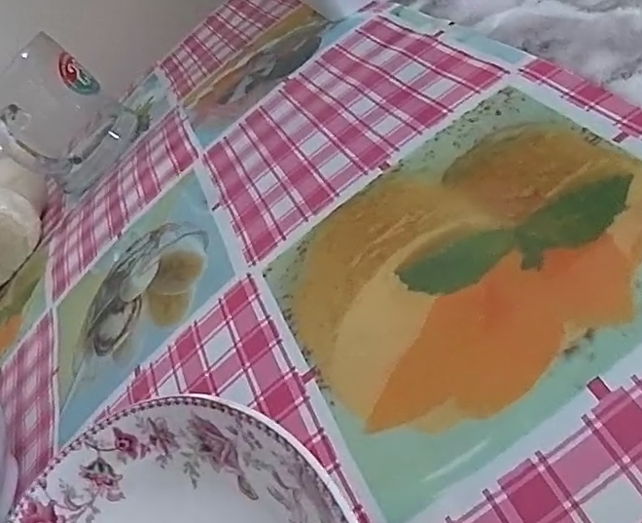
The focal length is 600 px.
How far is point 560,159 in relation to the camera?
6.61 inches

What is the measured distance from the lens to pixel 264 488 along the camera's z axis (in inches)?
5.39

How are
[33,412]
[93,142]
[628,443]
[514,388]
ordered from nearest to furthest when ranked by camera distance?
[628,443], [514,388], [33,412], [93,142]

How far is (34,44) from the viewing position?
0.38 metres

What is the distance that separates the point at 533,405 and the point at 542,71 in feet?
0.43

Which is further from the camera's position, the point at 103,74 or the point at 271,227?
the point at 103,74

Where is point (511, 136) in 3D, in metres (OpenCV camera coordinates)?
(0.060, -0.043, 0.187)

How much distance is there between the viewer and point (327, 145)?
9.80 inches

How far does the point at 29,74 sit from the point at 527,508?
1.365 ft

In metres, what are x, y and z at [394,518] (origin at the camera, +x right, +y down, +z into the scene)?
(0.017, 0.058, 0.127)

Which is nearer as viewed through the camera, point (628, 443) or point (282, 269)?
point (628, 443)

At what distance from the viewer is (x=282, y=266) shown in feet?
0.69

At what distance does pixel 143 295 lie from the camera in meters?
0.27

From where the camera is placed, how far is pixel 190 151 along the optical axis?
33.4cm

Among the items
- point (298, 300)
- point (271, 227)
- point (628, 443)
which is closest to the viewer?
point (628, 443)

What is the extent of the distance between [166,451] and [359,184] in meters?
0.11

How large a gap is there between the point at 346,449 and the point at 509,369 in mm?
46

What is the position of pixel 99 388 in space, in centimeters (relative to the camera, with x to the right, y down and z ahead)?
(-9.6, 5.0, 24.2)

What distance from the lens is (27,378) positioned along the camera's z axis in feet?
0.99

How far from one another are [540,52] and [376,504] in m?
0.17

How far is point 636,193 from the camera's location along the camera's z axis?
14.4 centimetres

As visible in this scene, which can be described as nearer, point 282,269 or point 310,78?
point 282,269
